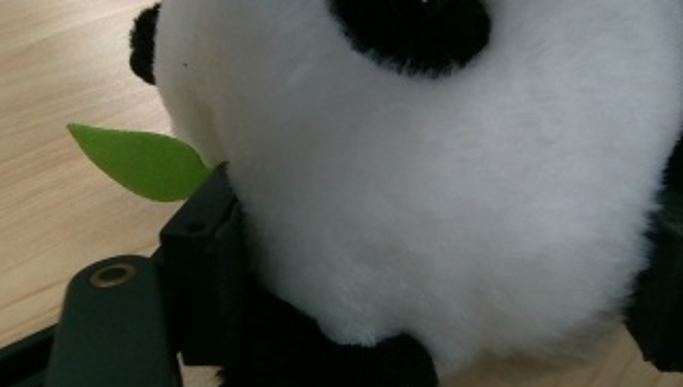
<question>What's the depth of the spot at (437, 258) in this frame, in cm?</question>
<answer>7.8cm</answer>
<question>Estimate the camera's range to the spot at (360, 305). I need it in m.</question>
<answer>0.079m</answer>
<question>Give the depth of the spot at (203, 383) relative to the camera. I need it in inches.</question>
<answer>4.9in</answer>
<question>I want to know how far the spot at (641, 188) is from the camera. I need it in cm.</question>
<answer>7.0cm</answer>
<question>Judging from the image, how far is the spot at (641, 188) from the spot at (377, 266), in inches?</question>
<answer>1.8in</answer>
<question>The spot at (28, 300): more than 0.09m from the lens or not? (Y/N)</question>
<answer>Y</answer>
